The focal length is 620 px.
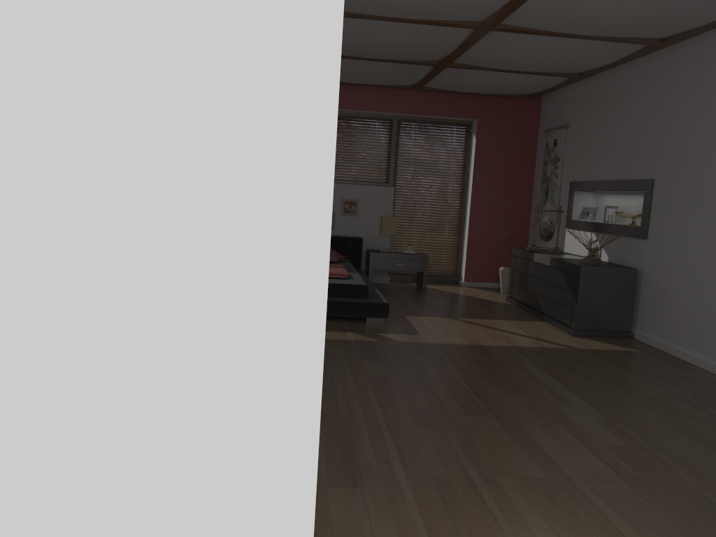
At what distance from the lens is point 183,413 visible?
1.32 meters

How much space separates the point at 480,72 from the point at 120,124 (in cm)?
546

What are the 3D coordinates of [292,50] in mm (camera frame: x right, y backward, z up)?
(-132, -1253, 440)

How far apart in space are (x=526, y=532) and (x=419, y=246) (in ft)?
19.9

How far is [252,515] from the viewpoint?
53.9 inches

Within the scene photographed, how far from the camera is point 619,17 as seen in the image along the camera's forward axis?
397 cm

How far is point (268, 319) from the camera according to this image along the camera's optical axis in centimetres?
132

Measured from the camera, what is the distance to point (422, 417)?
312 centimetres

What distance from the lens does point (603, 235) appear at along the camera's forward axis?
604cm

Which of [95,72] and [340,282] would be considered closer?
[95,72]

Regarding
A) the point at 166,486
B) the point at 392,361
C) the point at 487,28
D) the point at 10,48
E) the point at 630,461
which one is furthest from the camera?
the point at 487,28

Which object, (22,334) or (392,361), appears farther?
(392,361)

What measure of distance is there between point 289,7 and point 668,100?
15.6ft

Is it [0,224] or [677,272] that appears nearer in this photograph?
[0,224]

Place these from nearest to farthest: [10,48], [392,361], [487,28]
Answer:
[10,48]
[392,361]
[487,28]

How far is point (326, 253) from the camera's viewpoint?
1311 millimetres

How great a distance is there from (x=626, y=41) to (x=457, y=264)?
3.87 meters

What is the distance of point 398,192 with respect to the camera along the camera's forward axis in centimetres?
797

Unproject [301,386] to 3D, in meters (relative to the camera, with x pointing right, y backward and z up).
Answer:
(-0.12, -1.34, -0.25)

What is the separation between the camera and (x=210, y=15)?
123 centimetres

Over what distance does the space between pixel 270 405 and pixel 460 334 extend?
390 cm

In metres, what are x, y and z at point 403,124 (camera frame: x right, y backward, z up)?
(0.57, -7.81, 1.82)

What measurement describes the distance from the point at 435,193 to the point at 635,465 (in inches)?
220
